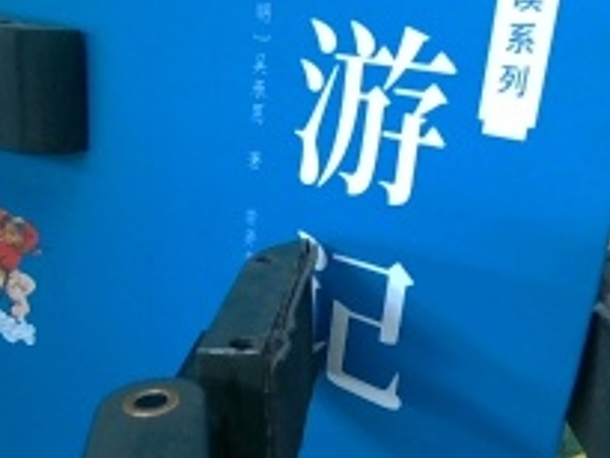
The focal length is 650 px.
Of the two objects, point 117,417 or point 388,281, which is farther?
point 388,281

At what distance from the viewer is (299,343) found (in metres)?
0.08

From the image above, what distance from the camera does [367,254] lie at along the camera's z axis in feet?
0.30

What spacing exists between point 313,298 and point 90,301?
6.0 centimetres

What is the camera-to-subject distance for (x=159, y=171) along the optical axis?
0.354 ft

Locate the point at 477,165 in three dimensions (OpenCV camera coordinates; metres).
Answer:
(0.022, -0.008, 0.079)

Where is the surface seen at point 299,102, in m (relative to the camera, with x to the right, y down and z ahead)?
(0.000, -0.017, 0.091)

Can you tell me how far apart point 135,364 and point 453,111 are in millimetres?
88

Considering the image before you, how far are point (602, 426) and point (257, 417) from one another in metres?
0.04

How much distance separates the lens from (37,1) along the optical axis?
0.11 meters

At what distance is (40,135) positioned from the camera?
0.13 meters

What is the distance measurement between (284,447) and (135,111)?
0.06m

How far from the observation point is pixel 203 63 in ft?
0.32

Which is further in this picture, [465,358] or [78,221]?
[78,221]

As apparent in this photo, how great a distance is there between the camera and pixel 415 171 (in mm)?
84

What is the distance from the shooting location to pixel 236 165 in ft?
0.33

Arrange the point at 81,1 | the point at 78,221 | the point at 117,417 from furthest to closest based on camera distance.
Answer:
the point at 78,221 → the point at 81,1 → the point at 117,417

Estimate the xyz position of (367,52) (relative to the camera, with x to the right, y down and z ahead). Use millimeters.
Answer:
(8, -23, 84)

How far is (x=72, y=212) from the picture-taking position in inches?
5.14

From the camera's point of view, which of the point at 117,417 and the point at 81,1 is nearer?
the point at 117,417

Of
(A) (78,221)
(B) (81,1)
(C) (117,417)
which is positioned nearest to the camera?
(C) (117,417)

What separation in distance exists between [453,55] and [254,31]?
0.03 meters

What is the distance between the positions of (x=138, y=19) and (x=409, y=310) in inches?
2.35
